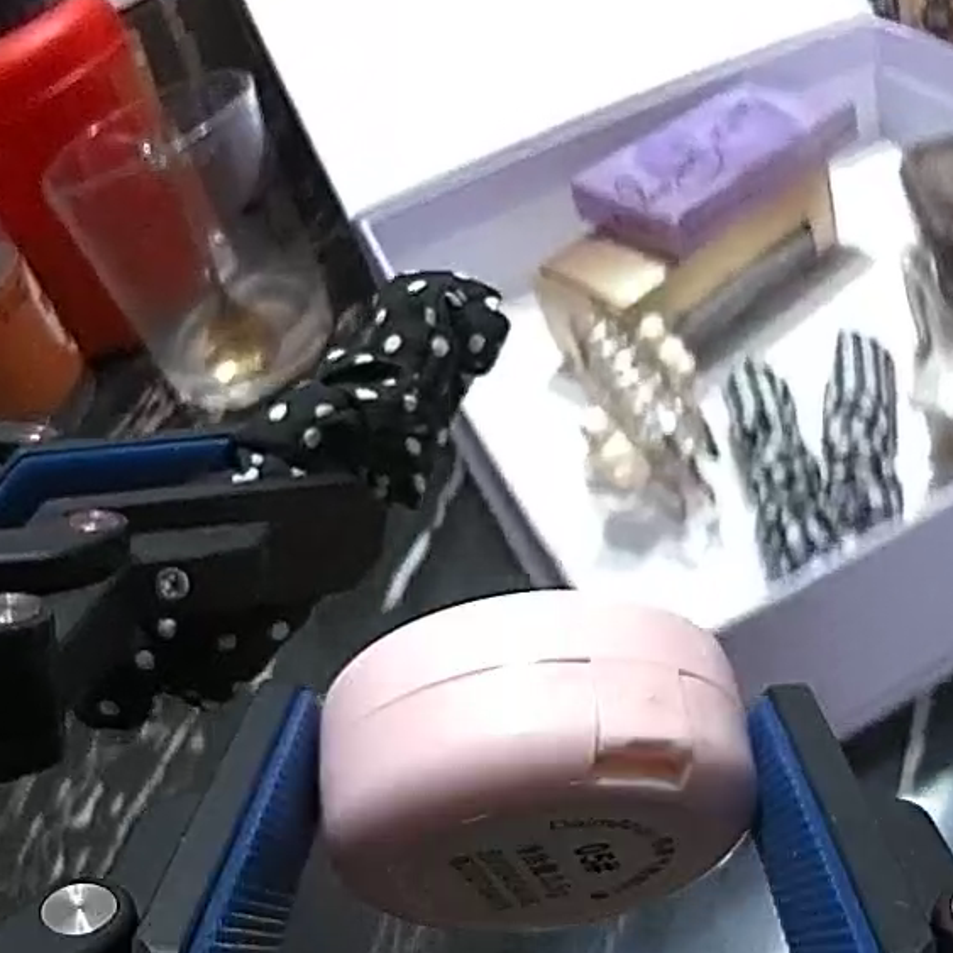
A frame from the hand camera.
1. If you slide a sheet of paper down over the printed photo from its top edge, which of the round pink compact or the scrunchie gets hidden first?
the scrunchie
2. Consider two claims. First: the round pink compact is farther from the lens than the scrunchie. Second: the scrunchie is farther from the lens than the round pink compact. Which one is correct, the first claim or the second claim?
the second claim
3. Which would survive longer if the image were gradually cropped from the right: the round pink compact or the scrunchie?
the scrunchie
4. Scanning the image column by column from left to right, which do you reach first, the round pink compact or the scrunchie?
the scrunchie
5. Applying a synthetic depth-of-field filter focused right near the lens, which would lose more detail, the scrunchie or the round pink compact?
the scrunchie
